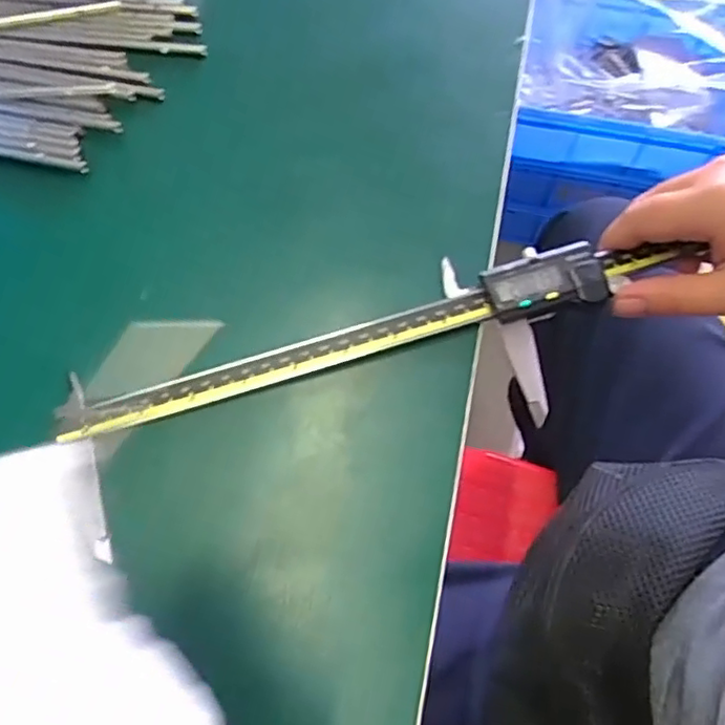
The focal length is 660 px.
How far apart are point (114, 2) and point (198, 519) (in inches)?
12.66

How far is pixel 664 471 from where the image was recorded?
400 mm

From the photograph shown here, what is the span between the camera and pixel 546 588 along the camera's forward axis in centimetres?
38.1

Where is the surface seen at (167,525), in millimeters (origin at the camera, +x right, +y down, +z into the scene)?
(-89, 74, 296)

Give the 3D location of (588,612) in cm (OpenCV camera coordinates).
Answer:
(12.1, 13.5, 35.8)

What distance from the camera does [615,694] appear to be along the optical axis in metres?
0.343

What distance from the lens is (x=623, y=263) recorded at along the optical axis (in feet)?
1.095

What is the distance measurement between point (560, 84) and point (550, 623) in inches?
34.20

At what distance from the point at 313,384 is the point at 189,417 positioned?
0.198ft

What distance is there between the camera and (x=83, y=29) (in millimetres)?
402

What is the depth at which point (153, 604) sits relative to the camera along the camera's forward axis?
28.3cm

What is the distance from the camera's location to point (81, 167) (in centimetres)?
36.4

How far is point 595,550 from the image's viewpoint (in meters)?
0.370

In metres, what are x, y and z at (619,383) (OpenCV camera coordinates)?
(0.201, 0.017, 0.521)

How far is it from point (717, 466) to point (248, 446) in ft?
0.941

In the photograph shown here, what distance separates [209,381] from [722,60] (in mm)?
919

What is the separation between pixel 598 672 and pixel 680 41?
3.112 ft

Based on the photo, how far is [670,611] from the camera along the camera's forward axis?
13.99 inches
